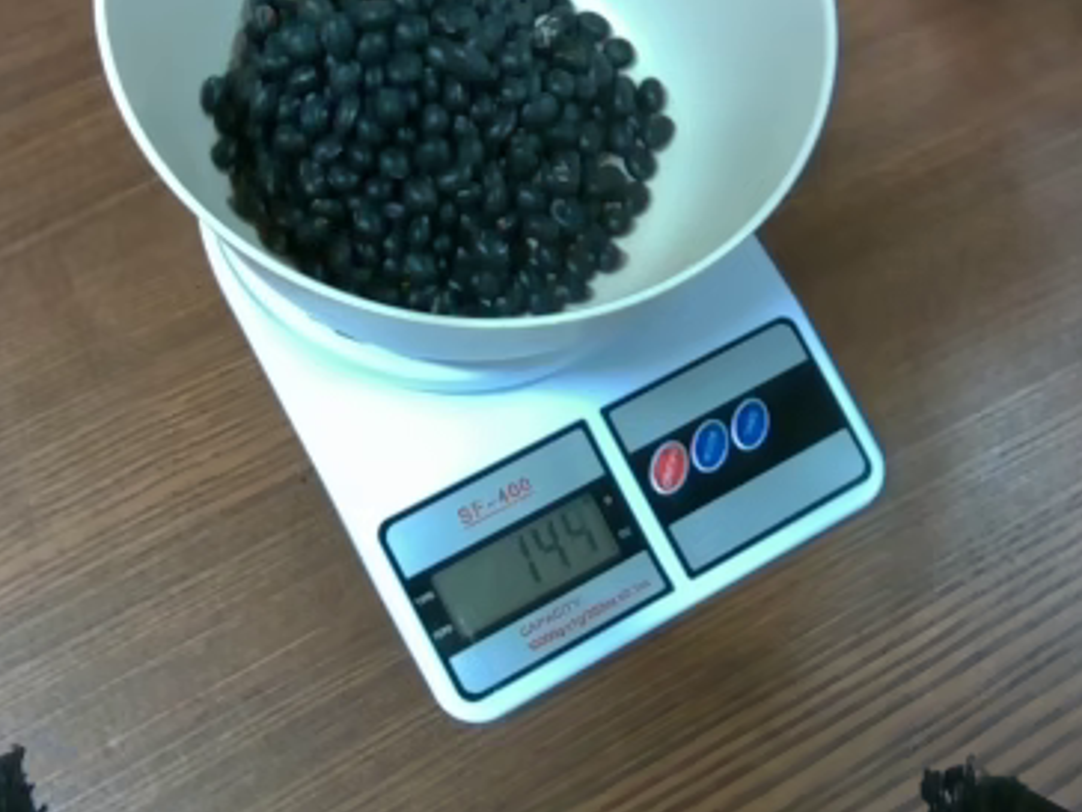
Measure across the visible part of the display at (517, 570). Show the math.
True size: about 5.1 cm
Opposite edges: (446, 610), (604, 522)
Size in pixels = sqrt((604 - 446)^2 + (610 - 522)^2) = 181 px
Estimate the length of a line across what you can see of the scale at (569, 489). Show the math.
True size: about 15.0 cm
Opposite edges: (327, 488), (765, 256)
Size in pixels = sqrt((765 - 327)^2 + (488 - 256)^2) = 496 px
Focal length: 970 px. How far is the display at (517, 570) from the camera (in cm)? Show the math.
Depth = focal length * true size / size in pixels = 970 * 5.1 / 181 = 27.3 cm
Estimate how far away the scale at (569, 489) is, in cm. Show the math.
Depth = focal length * true size / size in pixels = 970 * 15.0 / 496 = 29.3 cm
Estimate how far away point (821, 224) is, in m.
0.33
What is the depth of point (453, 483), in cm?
27.2
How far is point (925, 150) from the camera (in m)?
0.34
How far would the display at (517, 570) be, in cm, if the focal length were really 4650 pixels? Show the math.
Depth = focal length * true size / size in pixels = 4650 * 5.1 / 181 = 131.0 cm
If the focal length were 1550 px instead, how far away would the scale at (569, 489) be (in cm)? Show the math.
Depth = focal length * true size / size in pixels = 1550 * 15.0 / 496 = 46.9 cm
